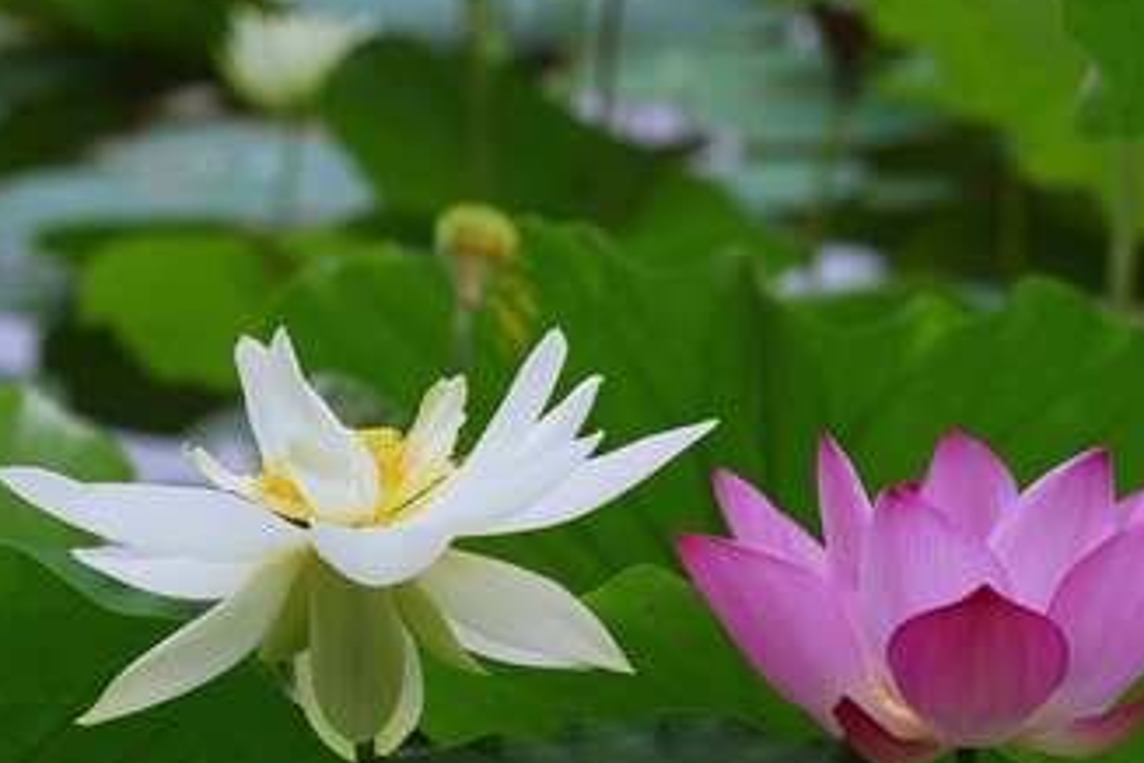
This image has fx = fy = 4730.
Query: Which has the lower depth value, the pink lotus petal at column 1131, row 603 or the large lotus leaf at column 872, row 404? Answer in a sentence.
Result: I'd say the pink lotus petal.
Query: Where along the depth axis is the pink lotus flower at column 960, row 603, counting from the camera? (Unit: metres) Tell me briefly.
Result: About 1.46 m.
